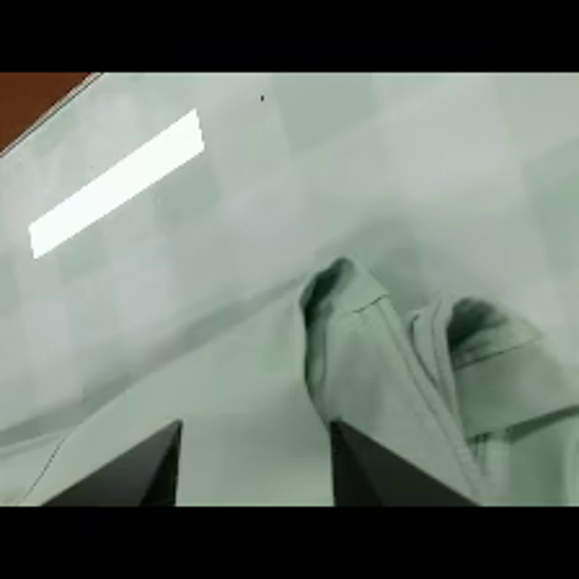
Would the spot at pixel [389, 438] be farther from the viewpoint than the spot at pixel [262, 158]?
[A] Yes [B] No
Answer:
B
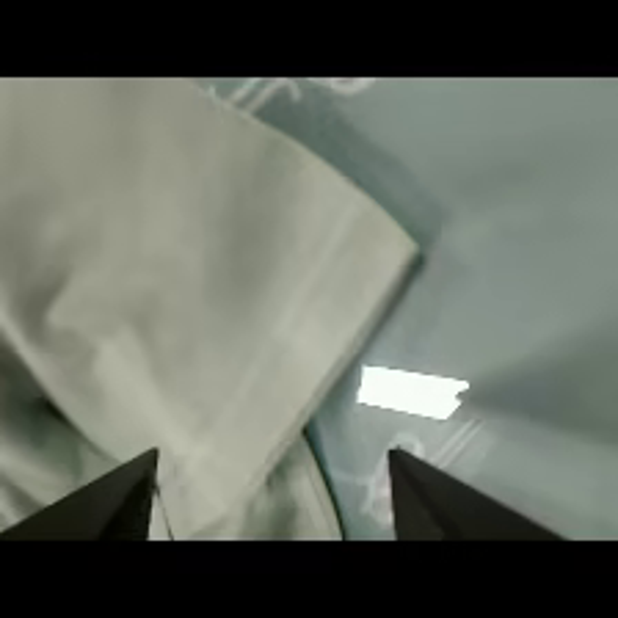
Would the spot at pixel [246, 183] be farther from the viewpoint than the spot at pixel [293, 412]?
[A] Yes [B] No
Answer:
B
